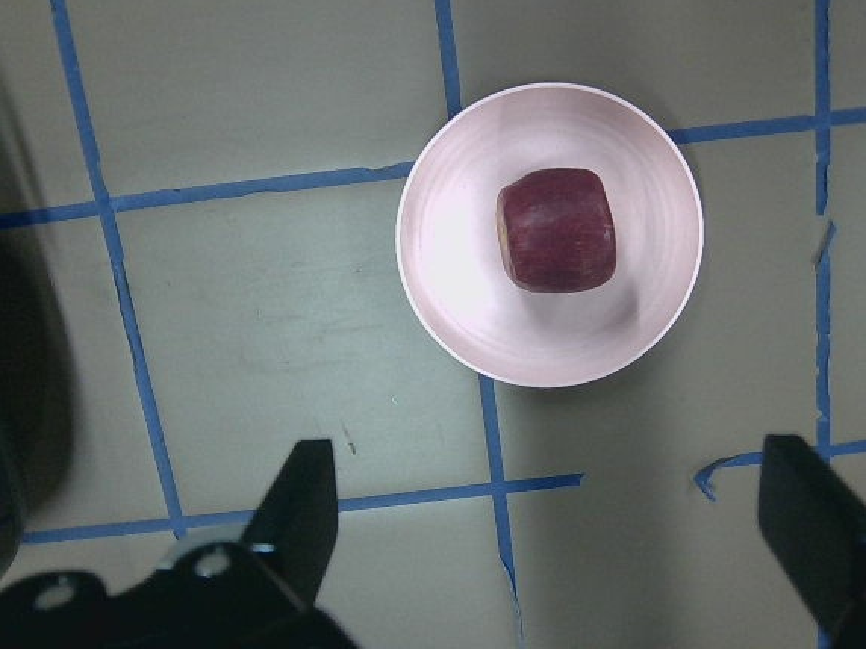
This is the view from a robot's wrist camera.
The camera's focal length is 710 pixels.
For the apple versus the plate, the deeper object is the plate.
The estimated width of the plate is 8 inches.
